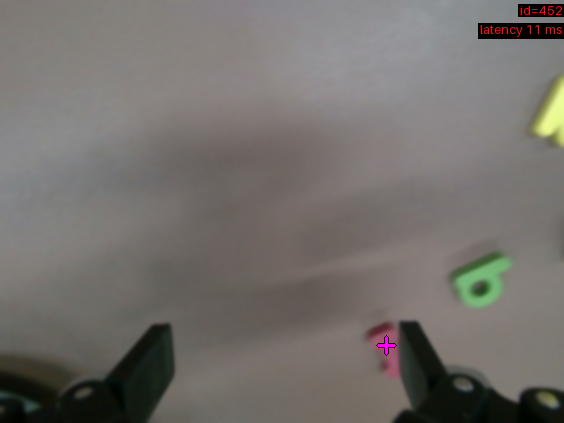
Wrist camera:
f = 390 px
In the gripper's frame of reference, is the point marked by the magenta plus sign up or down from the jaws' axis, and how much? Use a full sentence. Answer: On the wrist cam picture, the point marked by the magenta plus sign is away from where the fingers aim, vertically, by 0.042 metres down.
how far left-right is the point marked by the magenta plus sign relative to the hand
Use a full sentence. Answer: The lateral move that lines the hand up with the point marked by the magenta plus sign is 0.056 metres to the right.
